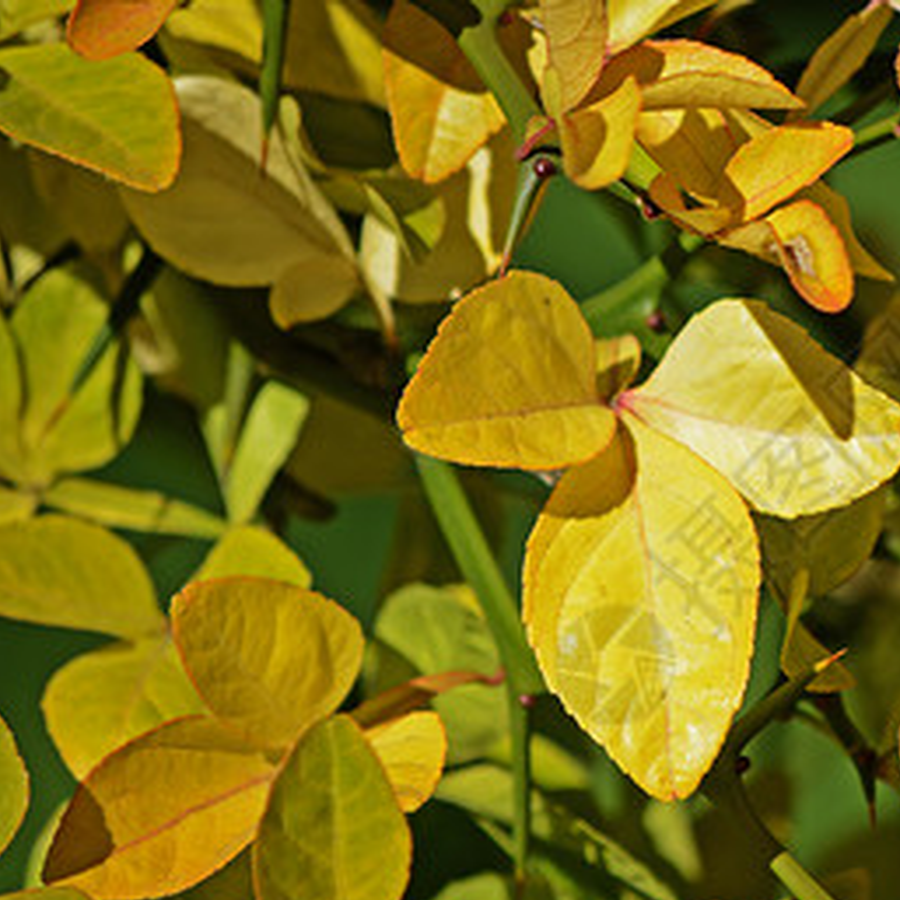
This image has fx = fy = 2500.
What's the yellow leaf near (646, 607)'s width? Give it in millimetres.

24

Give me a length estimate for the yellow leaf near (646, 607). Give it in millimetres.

40

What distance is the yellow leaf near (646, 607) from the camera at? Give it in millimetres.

267

